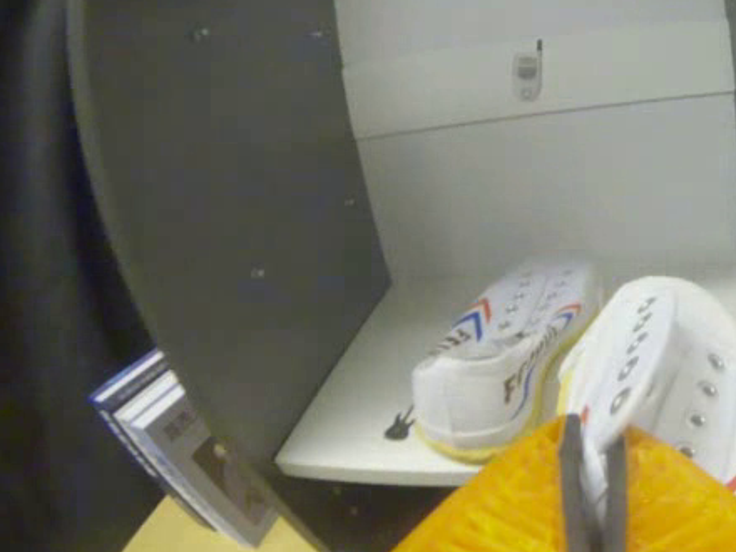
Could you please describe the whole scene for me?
A gripper is reaching into a cabinet with a dark side panel and pale interior, where a pair of mostly white sneakers rests on a shelf. Some books stand outside the cabinet at the lower left, on a light yellowish surface. Dark fabric-like material fills the far left of the view.
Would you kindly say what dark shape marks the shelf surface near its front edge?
A small guitar shape.
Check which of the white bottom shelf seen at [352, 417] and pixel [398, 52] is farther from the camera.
pixel [398, 52]
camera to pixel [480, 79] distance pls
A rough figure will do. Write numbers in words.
forty-two centimetres
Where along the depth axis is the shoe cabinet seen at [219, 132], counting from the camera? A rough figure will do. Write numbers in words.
thirty-one centimetres
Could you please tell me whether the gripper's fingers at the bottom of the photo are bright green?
No, they're orange.
